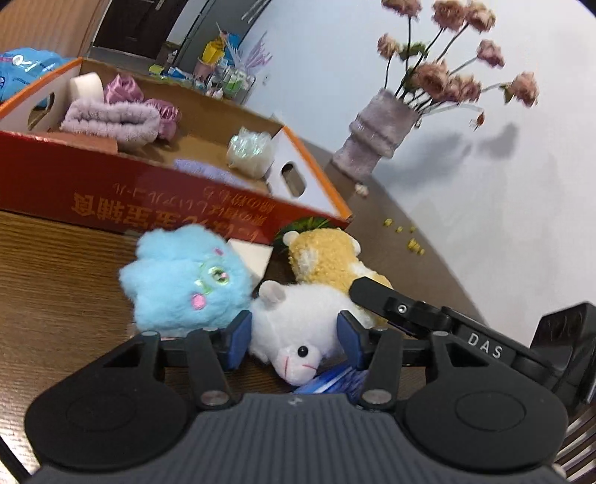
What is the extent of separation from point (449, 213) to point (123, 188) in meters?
0.744

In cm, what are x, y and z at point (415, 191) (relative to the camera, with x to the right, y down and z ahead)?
(35.2, -17.0, 76.3)

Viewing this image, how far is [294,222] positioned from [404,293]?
0.786ft

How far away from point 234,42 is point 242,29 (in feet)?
0.922

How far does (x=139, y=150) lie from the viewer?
0.867 feet

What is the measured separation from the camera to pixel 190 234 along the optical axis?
181mm

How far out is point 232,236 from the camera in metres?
0.225

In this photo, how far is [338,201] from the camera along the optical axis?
0.280 m

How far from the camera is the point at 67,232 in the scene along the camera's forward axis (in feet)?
0.498

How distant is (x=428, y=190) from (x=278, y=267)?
2.089ft

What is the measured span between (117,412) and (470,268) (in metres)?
0.745

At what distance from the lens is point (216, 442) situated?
4.5 centimetres

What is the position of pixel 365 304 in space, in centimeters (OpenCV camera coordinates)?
(4.1, 3.4, 16.3)

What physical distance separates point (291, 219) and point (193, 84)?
256.9 cm

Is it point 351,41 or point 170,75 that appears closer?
point 351,41

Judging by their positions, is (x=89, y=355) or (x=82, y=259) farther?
(x=82, y=259)

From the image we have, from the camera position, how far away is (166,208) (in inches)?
7.11

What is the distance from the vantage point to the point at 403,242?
55.4 cm

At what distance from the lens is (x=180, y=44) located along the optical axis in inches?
122.75

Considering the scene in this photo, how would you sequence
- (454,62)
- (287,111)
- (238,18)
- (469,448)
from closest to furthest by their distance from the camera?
(469,448) < (454,62) < (287,111) < (238,18)

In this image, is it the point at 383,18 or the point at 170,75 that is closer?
the point at 383,18

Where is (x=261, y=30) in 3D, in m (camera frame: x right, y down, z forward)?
(-0.319, -1.962, 1.923)

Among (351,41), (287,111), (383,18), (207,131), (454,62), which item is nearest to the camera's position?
(207,131)
